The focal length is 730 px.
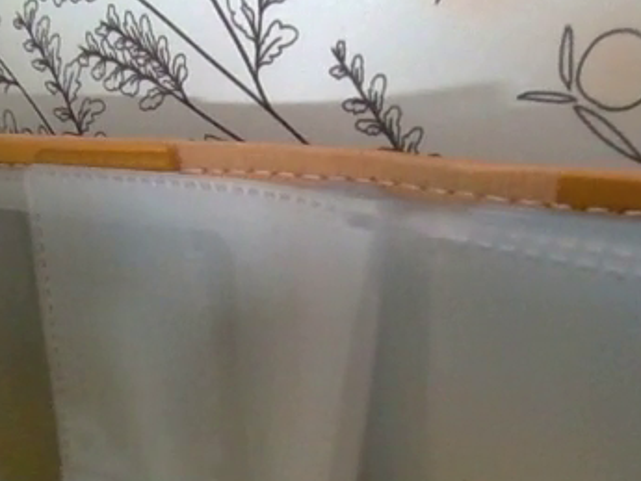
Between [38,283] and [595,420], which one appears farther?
[38,283]

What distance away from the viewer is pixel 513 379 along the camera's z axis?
2.68 inches

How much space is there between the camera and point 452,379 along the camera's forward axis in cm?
7.2

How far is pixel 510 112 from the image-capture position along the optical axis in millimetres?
70

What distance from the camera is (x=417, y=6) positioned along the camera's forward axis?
7.3cm

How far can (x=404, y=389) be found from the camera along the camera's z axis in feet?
0.25

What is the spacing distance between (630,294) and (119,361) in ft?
0.21

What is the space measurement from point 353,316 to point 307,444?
0.02m

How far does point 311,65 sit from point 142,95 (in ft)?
0.08

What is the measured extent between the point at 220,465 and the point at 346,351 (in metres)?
0.03

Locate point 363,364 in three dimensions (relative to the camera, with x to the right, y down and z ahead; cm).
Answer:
(0.5, 1.3, 7.7)

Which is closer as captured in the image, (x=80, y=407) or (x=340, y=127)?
(x=340, y=127)

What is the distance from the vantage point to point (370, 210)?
72mm

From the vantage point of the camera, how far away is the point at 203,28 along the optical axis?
85 mm

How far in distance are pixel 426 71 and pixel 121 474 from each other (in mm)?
68

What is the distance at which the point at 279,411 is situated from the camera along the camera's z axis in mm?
82

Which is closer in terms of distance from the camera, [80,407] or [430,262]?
[430,262]

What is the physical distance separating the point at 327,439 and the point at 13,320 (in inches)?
2.13

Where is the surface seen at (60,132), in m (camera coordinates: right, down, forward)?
(-0.036, -0.015, 0.100)

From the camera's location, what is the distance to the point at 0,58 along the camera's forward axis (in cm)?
10.3

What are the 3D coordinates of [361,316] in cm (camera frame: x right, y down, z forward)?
(0.4, 0.8, 7.5)
